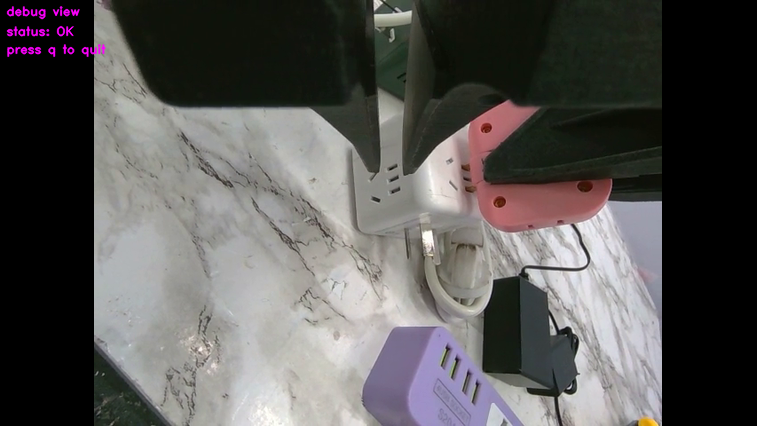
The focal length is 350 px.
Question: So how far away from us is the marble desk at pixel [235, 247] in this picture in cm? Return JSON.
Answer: {"estimate_cm": 15.0}

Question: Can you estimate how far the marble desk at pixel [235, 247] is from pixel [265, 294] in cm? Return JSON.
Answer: {"estimate_cm": 2.4}

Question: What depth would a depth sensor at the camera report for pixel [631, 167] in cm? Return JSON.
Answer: {"estimate_cm": 13.3}

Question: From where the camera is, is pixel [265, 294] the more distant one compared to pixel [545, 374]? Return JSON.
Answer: {"estimate": false}

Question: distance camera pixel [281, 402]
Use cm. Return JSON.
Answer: {"estimate_cm": 14.6}

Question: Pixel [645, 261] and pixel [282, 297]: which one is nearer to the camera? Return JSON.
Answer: {"estimate": "pixel [282, 297]"}

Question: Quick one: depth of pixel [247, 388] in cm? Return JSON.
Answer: {"estimate_cm": 13.9}

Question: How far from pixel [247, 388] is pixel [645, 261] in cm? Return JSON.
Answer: {"estimate_cm": 83.6}

